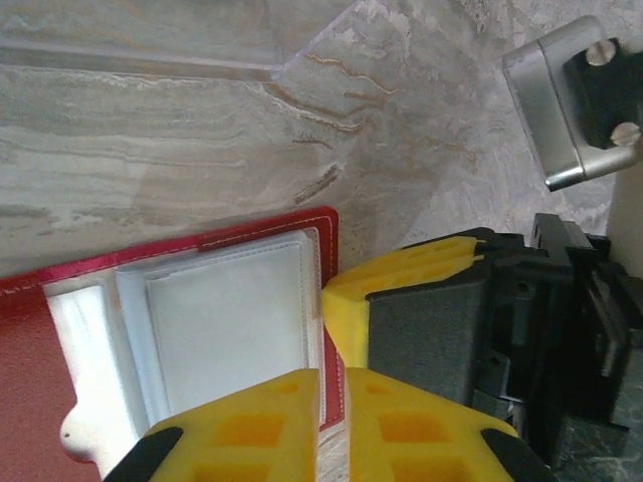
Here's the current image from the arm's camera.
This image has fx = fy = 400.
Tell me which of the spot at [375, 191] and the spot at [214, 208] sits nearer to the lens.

The spot at [214, 208].

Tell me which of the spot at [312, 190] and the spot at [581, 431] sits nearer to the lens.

The spot at [581, 431].

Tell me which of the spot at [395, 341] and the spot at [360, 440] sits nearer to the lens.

The spot at [360, 440].

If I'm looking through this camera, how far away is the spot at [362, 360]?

13.6cm.

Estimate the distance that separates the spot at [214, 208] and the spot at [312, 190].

4.0cm.

